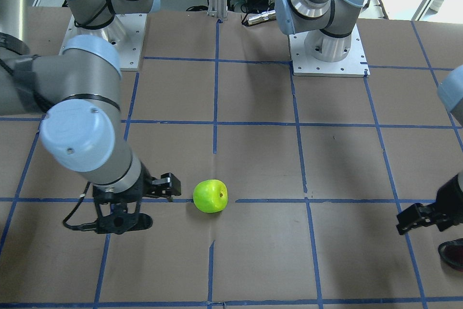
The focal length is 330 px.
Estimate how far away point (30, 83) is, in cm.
42.7
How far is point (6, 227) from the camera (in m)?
0.797
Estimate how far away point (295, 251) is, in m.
0.800
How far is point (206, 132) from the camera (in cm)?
95.3
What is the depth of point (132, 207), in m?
0.835
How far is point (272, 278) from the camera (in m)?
0.768
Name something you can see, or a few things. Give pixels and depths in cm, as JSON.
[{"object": "aluminium frame post", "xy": [218, 7], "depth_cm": 116.0}]
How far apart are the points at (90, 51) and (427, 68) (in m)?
1.069
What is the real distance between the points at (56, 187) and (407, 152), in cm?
95.2
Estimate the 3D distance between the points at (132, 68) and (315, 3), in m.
0.574
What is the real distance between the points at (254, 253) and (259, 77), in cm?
55.0
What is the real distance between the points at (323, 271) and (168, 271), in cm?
35.8
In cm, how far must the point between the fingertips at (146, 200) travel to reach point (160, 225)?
15.7
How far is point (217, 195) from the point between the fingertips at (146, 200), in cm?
17.5
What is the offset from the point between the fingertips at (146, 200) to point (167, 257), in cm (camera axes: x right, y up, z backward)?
2.0, -14.7, -9.9
